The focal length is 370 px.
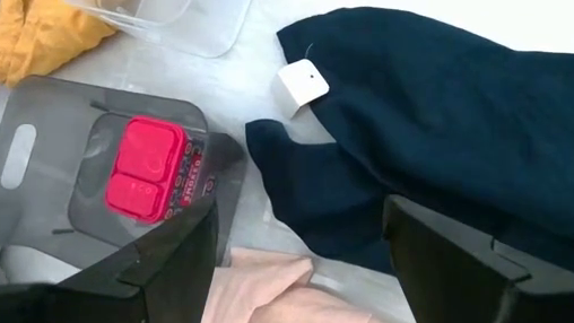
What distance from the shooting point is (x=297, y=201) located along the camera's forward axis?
0.889 feet

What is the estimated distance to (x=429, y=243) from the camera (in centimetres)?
8.3

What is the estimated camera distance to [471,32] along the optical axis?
268 millimetres

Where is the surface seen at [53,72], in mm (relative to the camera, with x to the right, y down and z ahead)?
(-264, -100, 396)

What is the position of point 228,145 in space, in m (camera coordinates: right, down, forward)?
(-0.043, -0.012, 0.267)

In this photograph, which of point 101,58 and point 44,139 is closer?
point 44,139

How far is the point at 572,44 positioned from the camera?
0.261 meters

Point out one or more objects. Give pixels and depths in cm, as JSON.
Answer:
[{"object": "navy cloth", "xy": [444, 123], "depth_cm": 26.2}, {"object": "grey tray", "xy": [36, 137], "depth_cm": 31.7}, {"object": "red tin", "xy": [146, 167], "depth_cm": 23.5}]

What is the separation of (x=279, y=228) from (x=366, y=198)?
0.075 meters

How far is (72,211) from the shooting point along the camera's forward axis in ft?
1.176

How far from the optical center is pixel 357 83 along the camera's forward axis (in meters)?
0.289

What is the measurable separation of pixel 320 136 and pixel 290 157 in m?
0.038

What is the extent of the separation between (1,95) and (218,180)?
0.347m

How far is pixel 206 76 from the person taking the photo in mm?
337

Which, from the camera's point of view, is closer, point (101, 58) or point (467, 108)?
point (467, 108)

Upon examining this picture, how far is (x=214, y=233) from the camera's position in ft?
0.323

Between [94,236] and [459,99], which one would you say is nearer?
[459,99]

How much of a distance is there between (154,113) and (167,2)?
174 mm
